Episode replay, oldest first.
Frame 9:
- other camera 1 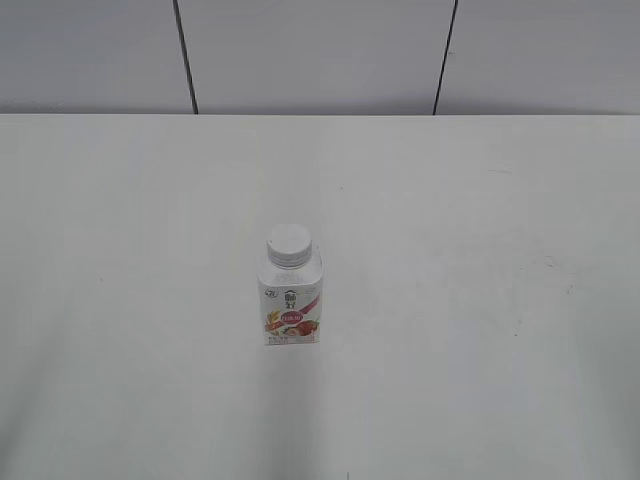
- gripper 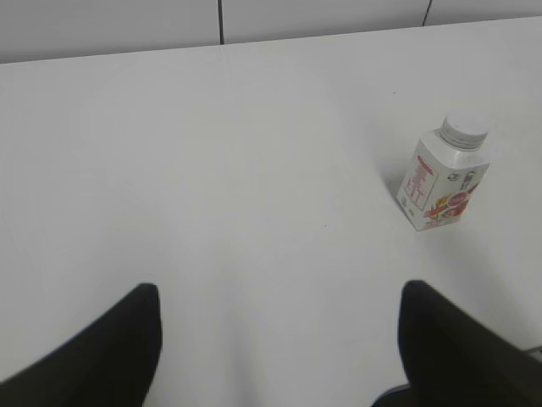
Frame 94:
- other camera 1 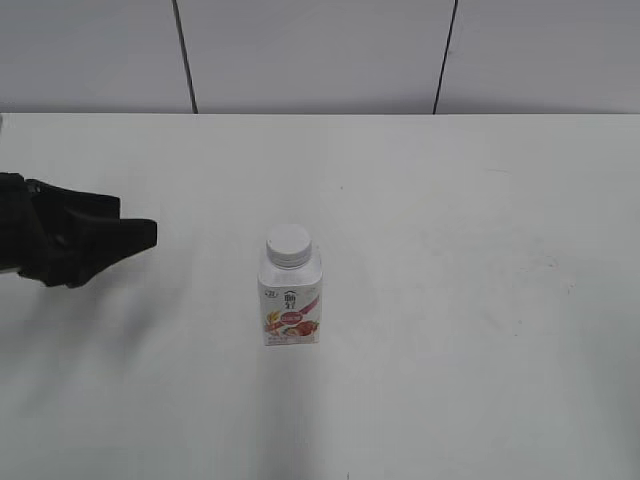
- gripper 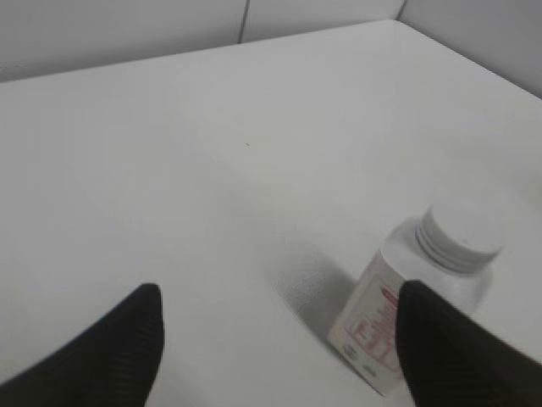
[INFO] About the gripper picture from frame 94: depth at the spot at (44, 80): 424 mm
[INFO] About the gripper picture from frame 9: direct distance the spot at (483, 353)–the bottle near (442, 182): 300 mm
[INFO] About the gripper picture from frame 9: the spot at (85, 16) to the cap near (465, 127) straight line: 505 mm
